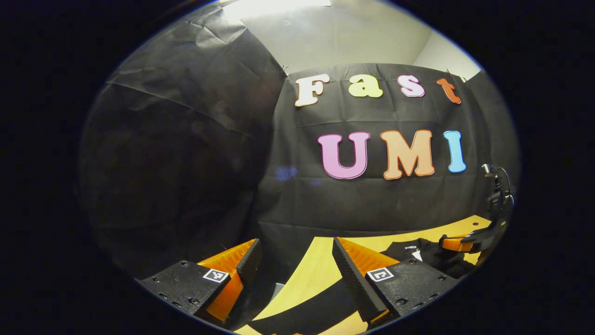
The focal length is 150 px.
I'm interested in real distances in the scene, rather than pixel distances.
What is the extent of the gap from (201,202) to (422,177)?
1072 millimetres

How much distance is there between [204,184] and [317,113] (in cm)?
81.2

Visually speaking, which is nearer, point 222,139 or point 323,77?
point 222,139

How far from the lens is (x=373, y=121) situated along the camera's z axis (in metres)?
0.75

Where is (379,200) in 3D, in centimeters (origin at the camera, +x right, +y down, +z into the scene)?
(46.2, 20.1, 72.2)

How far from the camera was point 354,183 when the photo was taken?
789 mm

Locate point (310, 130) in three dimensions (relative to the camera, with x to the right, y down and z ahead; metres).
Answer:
(0.082, -0.283, 0.923)

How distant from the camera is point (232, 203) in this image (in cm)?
61.9

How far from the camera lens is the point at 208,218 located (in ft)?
1.48

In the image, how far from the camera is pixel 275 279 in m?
0.81

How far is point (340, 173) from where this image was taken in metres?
0.83

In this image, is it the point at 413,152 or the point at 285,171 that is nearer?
the point at 413,152

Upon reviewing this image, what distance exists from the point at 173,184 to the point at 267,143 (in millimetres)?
681

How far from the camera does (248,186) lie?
0.76 meters

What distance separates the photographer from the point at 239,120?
23.63 inches

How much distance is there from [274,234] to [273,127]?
826mm

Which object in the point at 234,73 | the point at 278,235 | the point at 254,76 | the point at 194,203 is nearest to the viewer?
the point at 194,203

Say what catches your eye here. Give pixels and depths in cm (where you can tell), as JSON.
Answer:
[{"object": "bench", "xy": [320, 265], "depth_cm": 40.8}, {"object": "garment", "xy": [418, 254]}]
